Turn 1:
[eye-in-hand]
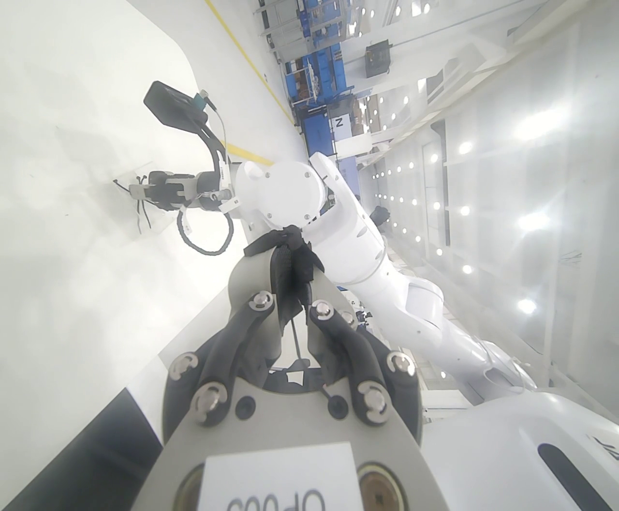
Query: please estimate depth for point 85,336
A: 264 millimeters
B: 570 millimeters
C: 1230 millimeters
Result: A: 264 millimeters
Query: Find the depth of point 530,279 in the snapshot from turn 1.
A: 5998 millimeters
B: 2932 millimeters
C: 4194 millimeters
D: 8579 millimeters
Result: C: 4194 millimeters
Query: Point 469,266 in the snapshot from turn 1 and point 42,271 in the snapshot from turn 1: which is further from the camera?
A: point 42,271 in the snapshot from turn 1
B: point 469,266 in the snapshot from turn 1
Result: B: point 469,266 in the snapshot from turn 1
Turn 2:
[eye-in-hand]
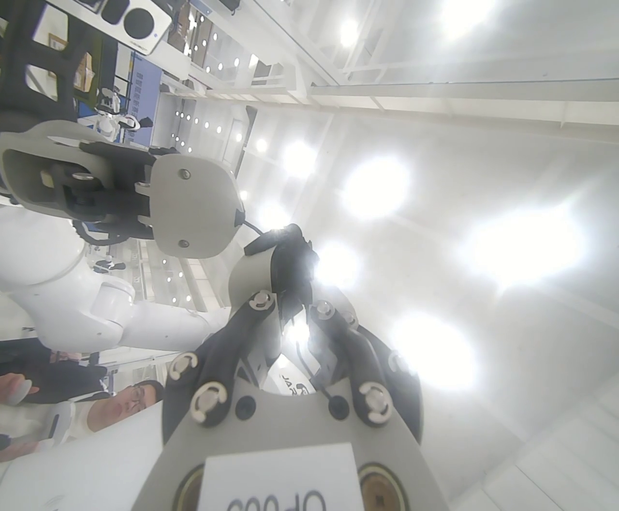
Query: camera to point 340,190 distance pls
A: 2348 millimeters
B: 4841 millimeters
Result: B: 4841 millimeters
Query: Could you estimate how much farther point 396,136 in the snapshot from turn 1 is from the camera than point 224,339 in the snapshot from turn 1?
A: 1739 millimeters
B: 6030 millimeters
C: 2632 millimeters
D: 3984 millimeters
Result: B: 6030 millimeters
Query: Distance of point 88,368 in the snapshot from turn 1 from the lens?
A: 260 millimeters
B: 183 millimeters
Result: A: 260 millimeters
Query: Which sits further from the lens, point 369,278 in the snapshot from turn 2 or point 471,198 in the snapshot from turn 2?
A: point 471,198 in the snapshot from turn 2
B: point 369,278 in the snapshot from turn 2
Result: B: point 369,278 in the snapshot from turn 2
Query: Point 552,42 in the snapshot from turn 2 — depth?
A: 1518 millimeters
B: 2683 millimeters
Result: B: 2683 millimeters
